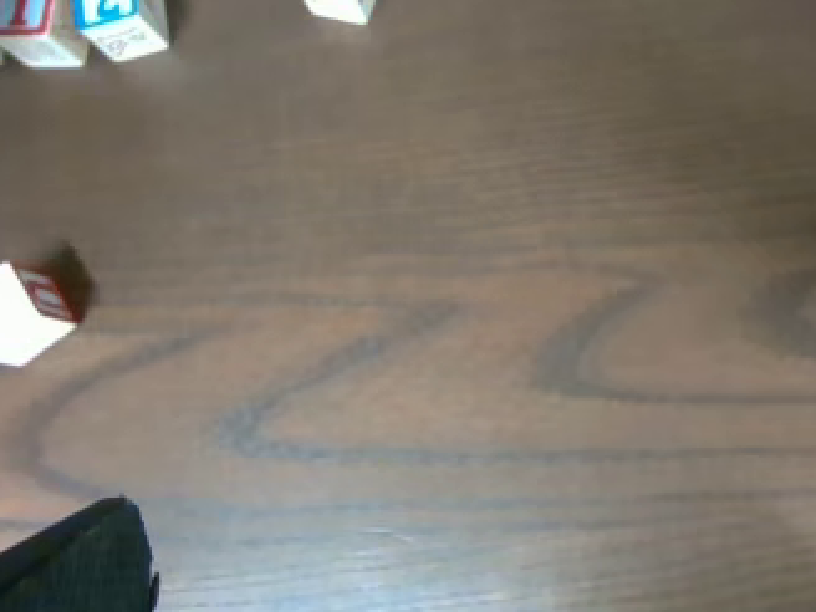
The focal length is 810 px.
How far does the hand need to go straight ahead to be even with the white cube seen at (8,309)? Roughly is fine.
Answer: Roughly 0.22 m.
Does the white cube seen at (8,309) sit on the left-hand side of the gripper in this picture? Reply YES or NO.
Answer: YES
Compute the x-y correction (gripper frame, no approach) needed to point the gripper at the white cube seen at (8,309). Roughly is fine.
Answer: Left: 0.22 m, down: 0.09 m.
